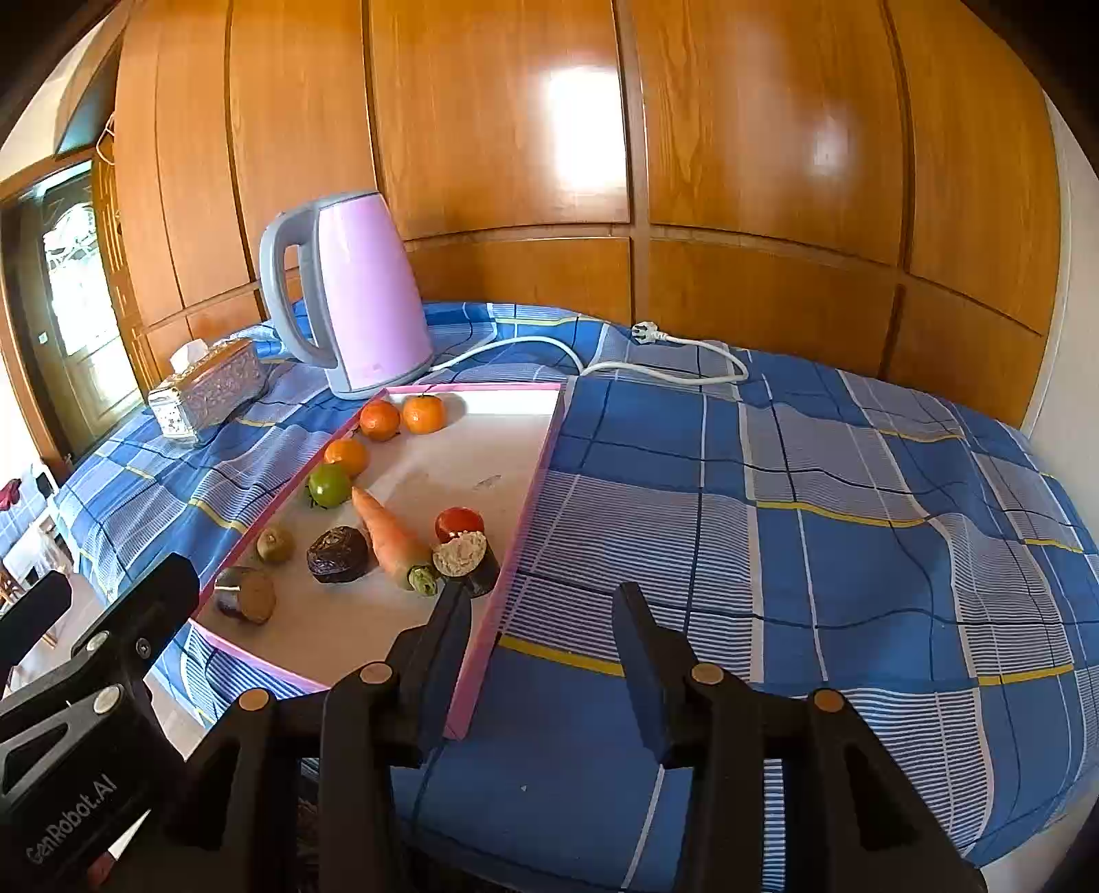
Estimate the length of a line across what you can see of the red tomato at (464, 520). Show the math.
True span ≈ 3.0 cm
Edge pixels: (434, 529), (481, 516)
Span in pixels = √((481 - 434)² + (529 - 516)²) = 49 px
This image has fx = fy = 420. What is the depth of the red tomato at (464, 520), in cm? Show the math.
Depth = focal length × true span / span in pixels = 420 × 3.0 / 49 = 25.7 cm
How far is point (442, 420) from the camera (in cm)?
37.7
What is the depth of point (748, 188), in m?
0.39
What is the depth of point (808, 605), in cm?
20.8
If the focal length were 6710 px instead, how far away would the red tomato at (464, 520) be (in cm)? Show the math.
Depth = focal length × true span / span in pixels = 6710 × 3.0 / 49 = 410.8 cm
